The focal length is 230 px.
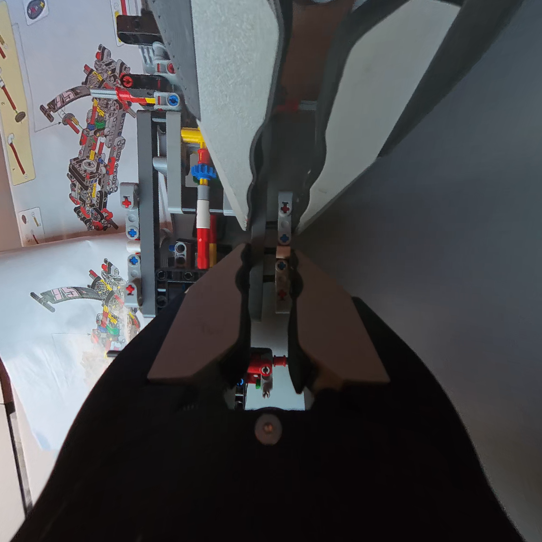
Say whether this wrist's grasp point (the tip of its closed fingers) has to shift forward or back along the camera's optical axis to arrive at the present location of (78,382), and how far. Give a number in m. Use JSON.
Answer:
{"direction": "forward", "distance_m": 0.072}

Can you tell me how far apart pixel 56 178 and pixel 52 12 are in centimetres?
14.7

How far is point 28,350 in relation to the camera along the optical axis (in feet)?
0.734

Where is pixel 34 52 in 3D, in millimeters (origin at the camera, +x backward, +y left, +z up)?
(-218, 227, 209)

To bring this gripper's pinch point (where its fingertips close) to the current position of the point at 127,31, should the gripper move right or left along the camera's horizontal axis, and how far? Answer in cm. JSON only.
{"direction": "left", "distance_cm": 7.3}

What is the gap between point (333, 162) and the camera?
9.2 centimetres

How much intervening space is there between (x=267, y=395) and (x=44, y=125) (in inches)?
12.61

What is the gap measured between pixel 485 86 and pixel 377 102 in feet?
0.388

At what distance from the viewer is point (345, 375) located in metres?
0.065

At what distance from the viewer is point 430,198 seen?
144 millimetres

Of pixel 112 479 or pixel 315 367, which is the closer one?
pixel 112 479

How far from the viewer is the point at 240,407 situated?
0.140 m

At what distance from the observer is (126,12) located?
186 mm

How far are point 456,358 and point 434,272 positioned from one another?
0.058 meters

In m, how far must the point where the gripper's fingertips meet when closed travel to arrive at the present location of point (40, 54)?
0.297

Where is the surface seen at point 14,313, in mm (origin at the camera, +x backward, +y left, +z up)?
(-212, 239, -40)

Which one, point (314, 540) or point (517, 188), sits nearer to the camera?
point (314, 540)

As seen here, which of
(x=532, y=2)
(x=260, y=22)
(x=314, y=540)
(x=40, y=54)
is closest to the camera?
(x=314, y=540)

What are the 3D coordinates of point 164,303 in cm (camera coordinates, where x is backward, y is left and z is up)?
(-13.9, 6.5, -2.0)

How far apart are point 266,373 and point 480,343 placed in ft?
0.447

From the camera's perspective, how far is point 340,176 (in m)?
0.097

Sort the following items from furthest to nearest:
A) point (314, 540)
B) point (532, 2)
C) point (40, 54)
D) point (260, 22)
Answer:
1. point (40, 54)
2. point (532, 2)
3. point (260, 22)
4. point (314, 540)

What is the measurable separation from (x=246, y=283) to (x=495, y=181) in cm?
15.8

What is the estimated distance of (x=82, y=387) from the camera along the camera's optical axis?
225 millimetres

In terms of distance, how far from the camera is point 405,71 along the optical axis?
6.7 cm

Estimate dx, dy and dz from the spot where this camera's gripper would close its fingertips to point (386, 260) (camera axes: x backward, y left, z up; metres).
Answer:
(-0.002, -0.079, -0.008)

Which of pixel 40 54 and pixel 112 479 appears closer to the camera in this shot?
pixel 112 479
